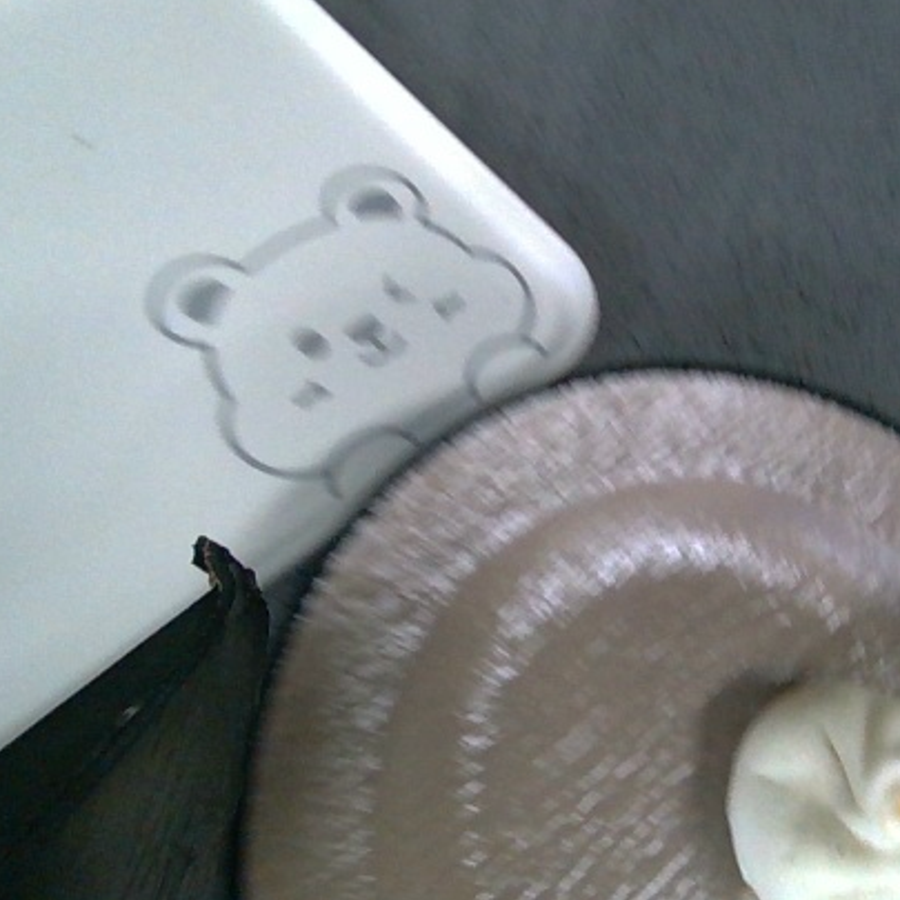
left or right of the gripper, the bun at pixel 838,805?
right

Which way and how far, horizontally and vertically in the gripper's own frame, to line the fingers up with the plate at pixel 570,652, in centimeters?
left by 0.2 / down by 9.2

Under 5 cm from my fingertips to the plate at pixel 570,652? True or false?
False.

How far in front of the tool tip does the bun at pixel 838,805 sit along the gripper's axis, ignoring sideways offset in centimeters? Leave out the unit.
5.1

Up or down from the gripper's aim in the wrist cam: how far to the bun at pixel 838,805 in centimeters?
down by 10.6

